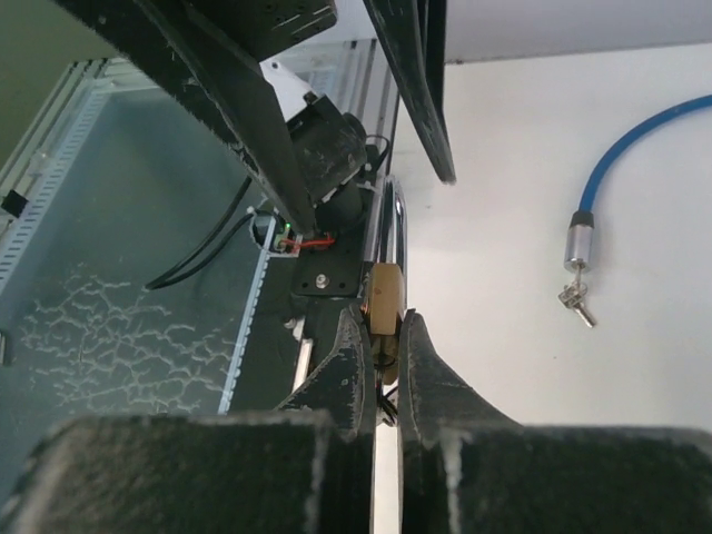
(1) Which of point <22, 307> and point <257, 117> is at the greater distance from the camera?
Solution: point <22, 307>
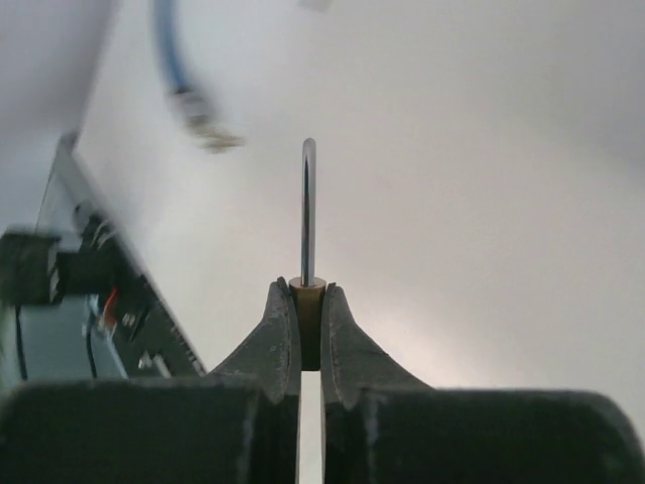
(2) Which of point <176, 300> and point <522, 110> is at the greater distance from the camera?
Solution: point <176, 300>
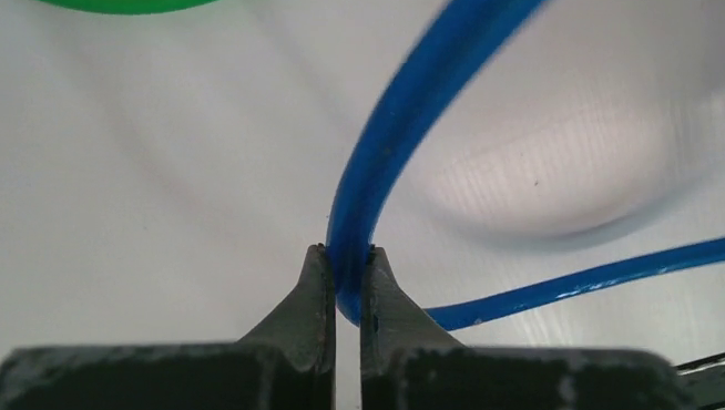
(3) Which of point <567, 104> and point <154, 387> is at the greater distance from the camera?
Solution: point <567, 104>
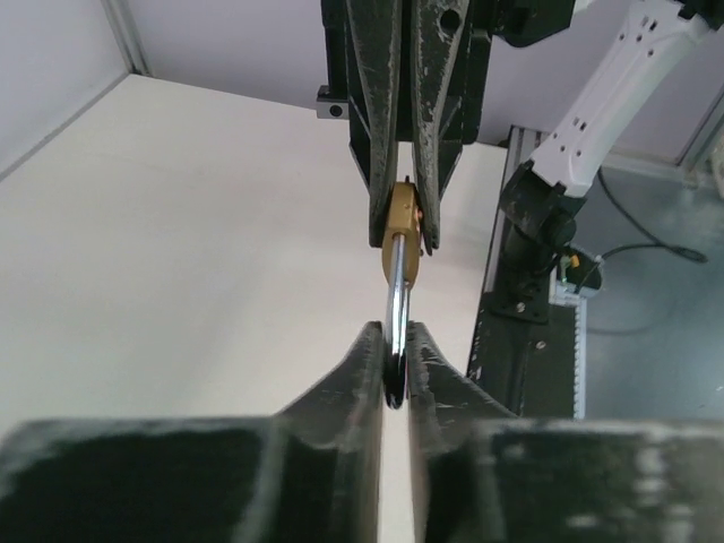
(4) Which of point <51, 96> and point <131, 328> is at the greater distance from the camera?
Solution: point <51, 96>
